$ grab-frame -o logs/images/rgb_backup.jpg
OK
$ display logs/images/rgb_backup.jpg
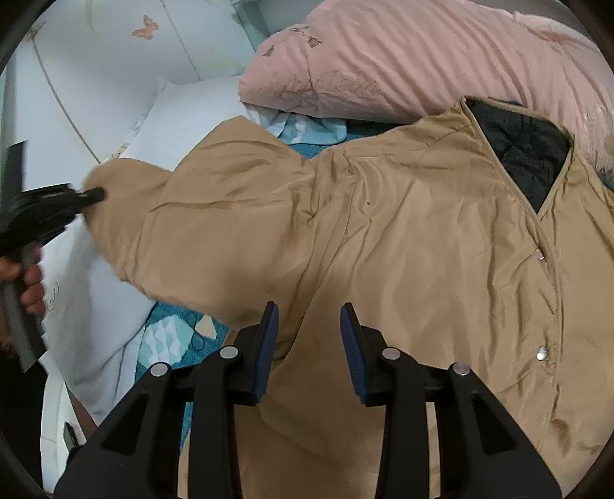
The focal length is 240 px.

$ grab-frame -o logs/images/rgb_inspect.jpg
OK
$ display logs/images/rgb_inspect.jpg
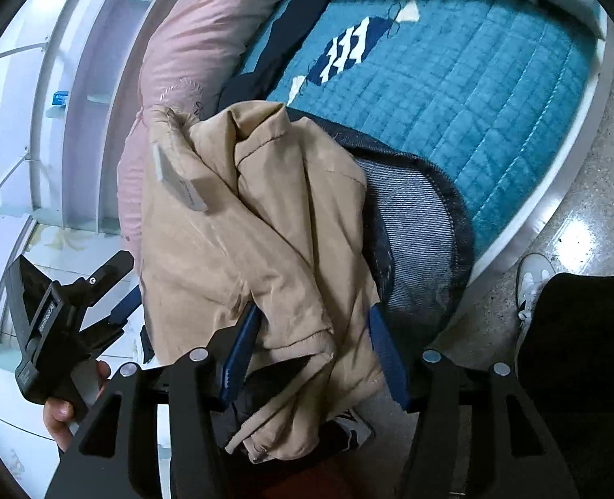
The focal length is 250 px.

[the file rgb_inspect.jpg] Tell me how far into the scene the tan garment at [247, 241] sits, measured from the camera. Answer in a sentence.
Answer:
The tan garment at [247, 241] lies at roughly 0.104 m from the camera.
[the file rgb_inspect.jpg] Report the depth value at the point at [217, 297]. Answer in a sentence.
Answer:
From where the picture was taken, the point at [217, 297] is about 0.111 m away.
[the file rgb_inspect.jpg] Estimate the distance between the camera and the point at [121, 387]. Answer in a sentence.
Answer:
The distance between the lens and the point at [121, 387] is 0.053 m.
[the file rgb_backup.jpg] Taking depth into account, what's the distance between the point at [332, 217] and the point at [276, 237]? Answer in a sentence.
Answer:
Between the point at [332, 217] and the point at [276, 237], the distance is 0.048 m.
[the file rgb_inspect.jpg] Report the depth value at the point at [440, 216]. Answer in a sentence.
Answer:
The z-distance from the camera to the point at [440, 216] is 0.106 m.
